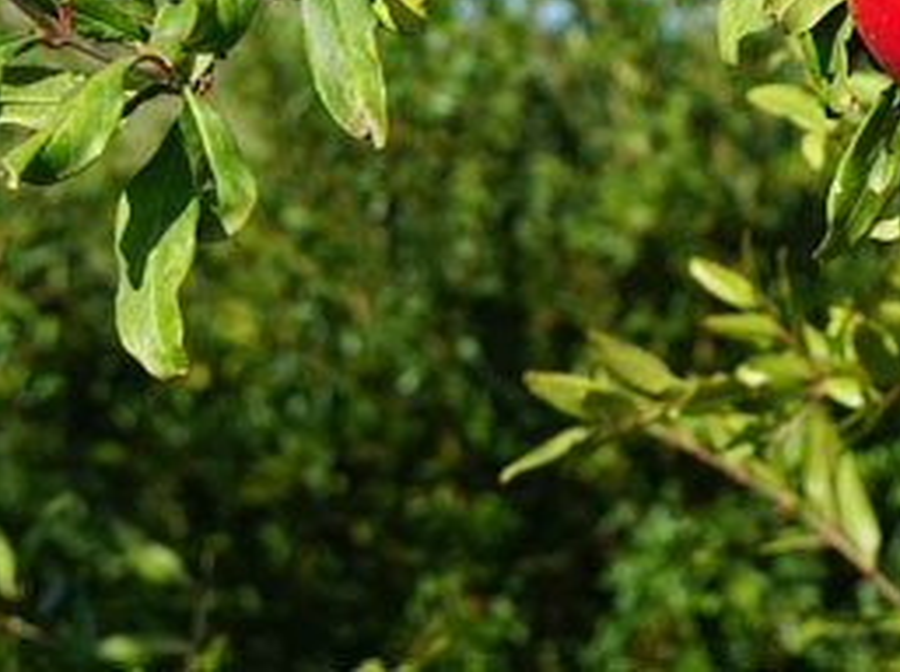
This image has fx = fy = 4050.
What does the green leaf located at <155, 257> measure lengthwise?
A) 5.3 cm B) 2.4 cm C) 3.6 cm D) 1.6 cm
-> A)
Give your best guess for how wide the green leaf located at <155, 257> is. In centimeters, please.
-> 1.8 cm.
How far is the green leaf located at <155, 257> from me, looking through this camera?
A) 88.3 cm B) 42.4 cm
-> A)
